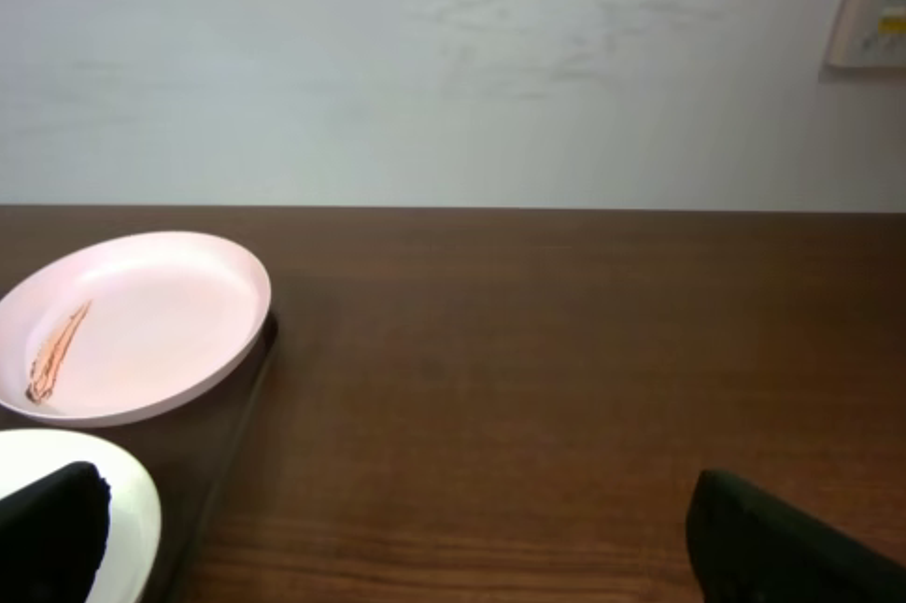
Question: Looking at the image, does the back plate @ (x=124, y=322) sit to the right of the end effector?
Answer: no

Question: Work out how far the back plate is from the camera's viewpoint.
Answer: 427mm

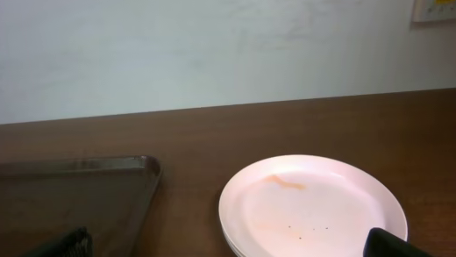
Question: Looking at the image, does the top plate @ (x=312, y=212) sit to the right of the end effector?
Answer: yes

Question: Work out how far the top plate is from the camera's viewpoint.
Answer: 314mm

